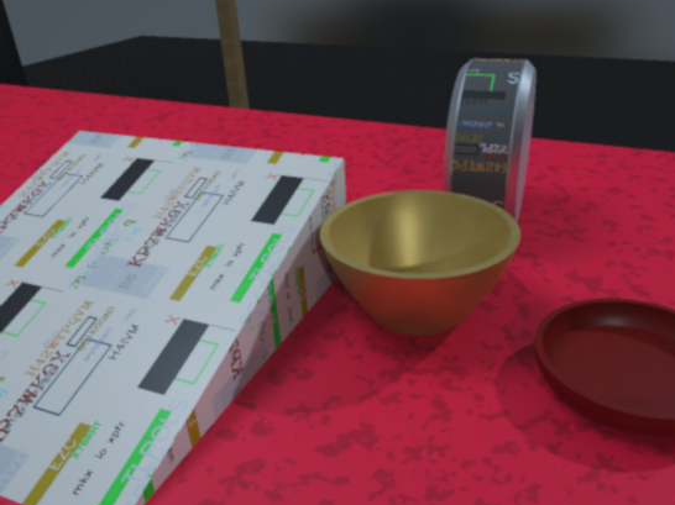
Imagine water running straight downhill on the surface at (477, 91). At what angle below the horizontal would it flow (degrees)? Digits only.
37
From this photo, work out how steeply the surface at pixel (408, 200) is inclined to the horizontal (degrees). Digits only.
75
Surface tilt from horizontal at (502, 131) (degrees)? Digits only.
62
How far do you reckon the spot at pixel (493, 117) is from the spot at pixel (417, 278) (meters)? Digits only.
0.106
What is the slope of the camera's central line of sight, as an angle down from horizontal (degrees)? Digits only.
28
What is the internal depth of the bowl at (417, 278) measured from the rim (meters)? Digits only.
0.033
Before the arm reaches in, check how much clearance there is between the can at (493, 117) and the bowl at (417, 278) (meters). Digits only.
0.014
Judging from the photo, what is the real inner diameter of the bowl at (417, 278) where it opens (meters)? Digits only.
0.074
